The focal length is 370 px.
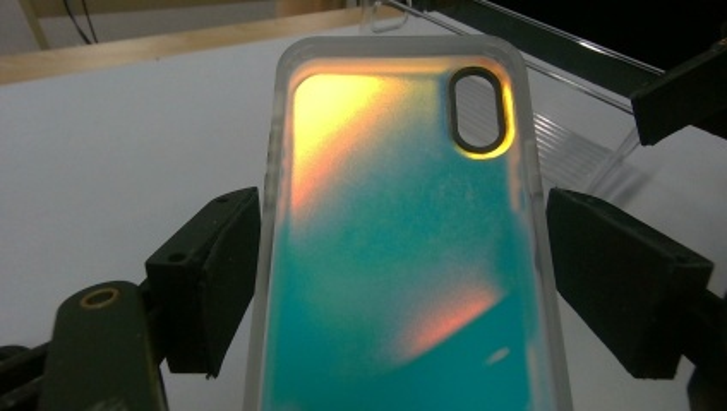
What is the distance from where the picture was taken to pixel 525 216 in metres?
0.087

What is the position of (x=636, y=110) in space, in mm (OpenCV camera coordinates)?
(116, -40, 156)

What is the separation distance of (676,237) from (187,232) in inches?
12.31

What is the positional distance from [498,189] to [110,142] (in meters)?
0.258

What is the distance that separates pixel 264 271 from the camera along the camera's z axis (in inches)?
3.29

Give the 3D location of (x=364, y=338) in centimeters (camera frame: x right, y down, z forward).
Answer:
(0.0, 2.8, 8.0)

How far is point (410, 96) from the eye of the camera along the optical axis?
9.8cm

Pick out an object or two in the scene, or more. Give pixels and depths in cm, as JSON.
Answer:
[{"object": "case", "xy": [403, 249], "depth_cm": 8.6}]

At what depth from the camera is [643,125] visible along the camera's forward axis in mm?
159

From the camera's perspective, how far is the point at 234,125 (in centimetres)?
28.0

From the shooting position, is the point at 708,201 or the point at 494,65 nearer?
the point at 494,65

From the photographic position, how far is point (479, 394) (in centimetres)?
7.7

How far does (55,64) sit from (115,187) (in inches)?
8.85

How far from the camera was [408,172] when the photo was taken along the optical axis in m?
0.092

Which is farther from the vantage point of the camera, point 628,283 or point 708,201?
point 708,201

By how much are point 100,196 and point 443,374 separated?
0.720ft

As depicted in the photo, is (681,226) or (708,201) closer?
(681,226)

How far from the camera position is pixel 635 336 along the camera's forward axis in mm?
70
